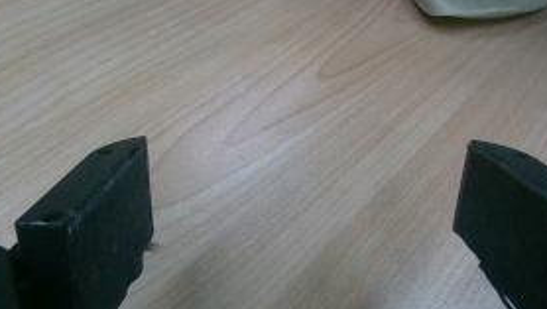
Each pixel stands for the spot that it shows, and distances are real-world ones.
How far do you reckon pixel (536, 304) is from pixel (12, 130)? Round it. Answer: 0.15 m
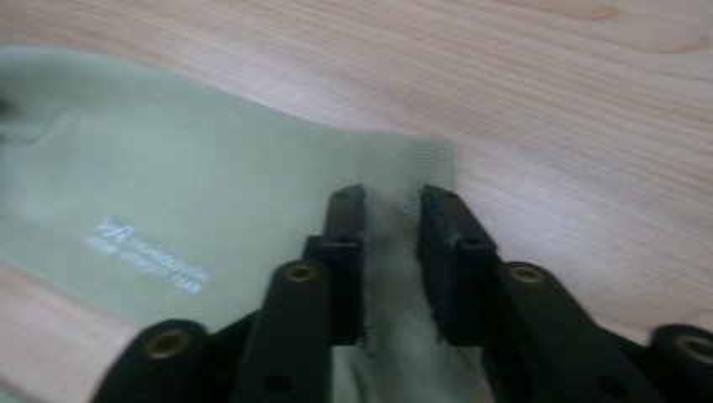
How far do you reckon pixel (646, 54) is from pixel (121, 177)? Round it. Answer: 0.18 m
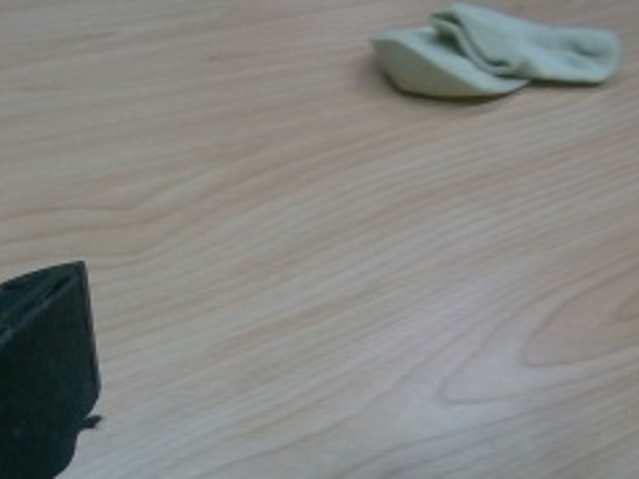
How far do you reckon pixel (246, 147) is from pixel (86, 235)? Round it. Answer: 0.08 m
